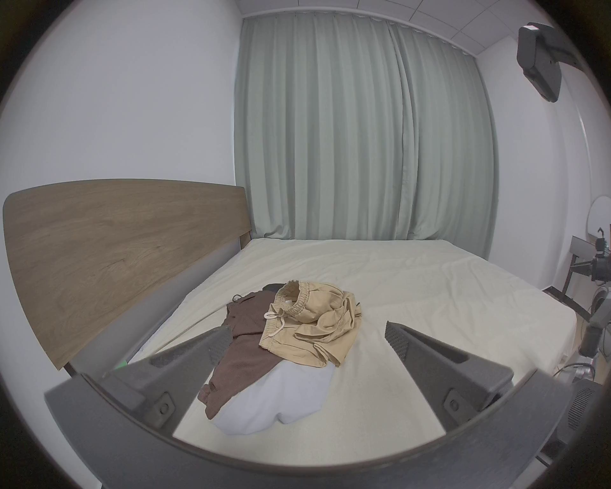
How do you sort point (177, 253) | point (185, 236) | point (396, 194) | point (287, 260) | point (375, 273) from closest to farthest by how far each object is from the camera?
point (177, 253)
point (185, 236)
point (375, 273)
point (287, 260)
point (396, 194)

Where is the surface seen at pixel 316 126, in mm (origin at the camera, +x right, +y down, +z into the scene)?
(91, -990, 1204)

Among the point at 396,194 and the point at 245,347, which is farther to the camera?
the point at 396,194

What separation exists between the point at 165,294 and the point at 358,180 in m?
1.533

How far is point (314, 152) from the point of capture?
1.291 meters

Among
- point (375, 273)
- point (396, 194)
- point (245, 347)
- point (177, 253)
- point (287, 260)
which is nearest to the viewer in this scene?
point (245, 347)

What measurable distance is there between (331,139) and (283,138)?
16.13 inches

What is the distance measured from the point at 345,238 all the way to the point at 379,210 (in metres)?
0.422

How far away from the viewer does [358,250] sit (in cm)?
118.6

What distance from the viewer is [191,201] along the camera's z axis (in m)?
0.691

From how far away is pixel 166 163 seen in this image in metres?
0.575

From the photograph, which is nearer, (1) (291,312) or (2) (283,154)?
(1) (291,312)

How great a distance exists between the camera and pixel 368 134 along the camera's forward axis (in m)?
1.203

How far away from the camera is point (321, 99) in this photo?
1.113 meters

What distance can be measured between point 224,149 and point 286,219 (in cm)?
79.1

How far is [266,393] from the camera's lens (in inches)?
9.75

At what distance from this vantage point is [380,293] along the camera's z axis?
63.7 centimetres

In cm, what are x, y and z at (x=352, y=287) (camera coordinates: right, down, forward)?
(20.8, 18.6, 70.1)

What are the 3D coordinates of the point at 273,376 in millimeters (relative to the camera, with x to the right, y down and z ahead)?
(-67, 275, 286)

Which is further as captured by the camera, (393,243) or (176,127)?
(393,243)

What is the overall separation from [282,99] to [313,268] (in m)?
1.432

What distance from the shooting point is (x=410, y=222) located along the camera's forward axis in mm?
1402

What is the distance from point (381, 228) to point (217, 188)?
1.410 m
